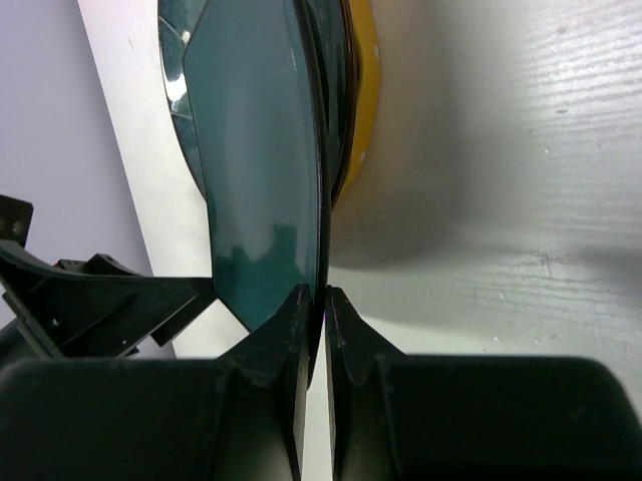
From the camera, how far is the surface at [380, 207] (centimeters)?
21.3
How far would I have to move to get from the surface at [86, 48] to the surface at [39, 168] in a straight line (centimeters)?
20.6
Give me the range from the camera to the surface at [143, 298]. Use centimeters.
23.9
In terms of distance to the camera, which is greater: the surface at [315, 88] or the surface at [39, 168]?
surface at [39, 168]
Find the depth of the surface at [565, 128]. Use centimeters.
13.4
